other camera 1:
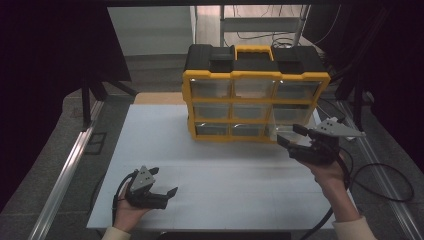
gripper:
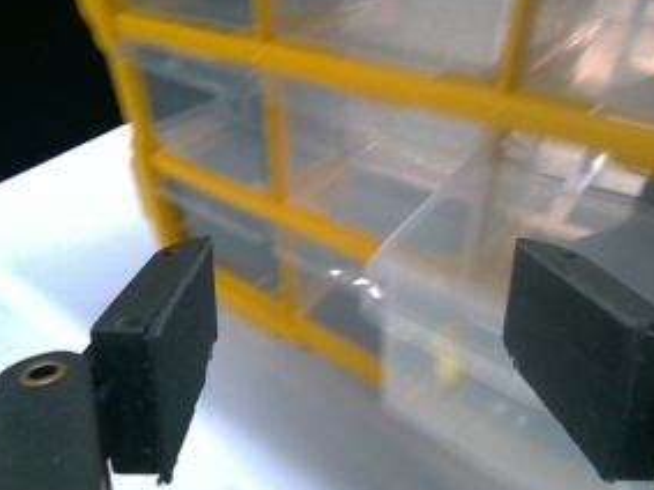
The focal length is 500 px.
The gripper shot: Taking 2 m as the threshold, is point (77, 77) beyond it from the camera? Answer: no
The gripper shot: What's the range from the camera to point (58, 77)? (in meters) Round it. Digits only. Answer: 1.10
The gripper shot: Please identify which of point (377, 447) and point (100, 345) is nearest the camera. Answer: point (100, 345)
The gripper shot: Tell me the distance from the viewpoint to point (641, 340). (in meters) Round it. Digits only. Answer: 0.07
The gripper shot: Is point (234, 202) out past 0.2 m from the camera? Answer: yes
